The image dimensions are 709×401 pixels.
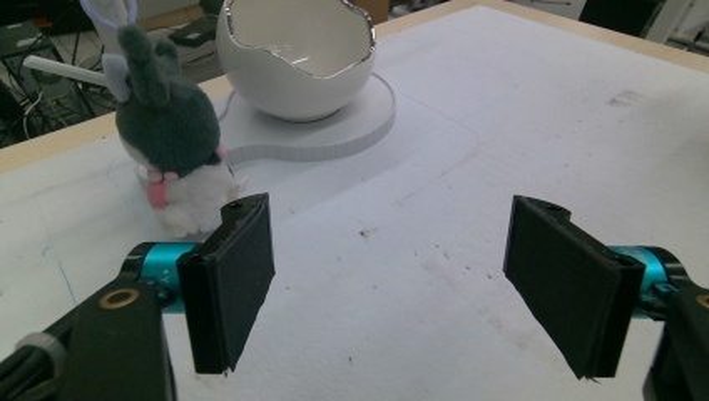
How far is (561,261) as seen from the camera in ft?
0.268

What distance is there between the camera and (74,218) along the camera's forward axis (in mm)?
267

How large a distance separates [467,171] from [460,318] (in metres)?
0.137

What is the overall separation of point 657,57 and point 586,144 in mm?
271

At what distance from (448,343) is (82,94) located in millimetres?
1620

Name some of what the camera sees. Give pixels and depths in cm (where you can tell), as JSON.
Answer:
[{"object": "egg-shaped bowl", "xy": [291, 57]}, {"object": "rabbit toy", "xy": [173, 151], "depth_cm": 21.6}]

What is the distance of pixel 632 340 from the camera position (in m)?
0.206

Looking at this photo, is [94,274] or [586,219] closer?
[94,274]

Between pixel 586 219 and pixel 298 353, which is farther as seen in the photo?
pixel 586 219

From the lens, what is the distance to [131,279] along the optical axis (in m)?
0.074

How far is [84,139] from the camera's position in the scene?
1.192ft

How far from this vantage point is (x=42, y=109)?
4.143 feet

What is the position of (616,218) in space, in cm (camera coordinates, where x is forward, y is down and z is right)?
(27.1, 1.3, 19.7)

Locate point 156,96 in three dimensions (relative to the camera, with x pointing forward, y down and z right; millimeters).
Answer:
(195, -57, -107)

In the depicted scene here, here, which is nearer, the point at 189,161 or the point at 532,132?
the point at 189,161

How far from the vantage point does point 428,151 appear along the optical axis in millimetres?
325

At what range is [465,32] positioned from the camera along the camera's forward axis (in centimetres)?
51.9

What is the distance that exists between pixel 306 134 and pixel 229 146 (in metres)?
0.066
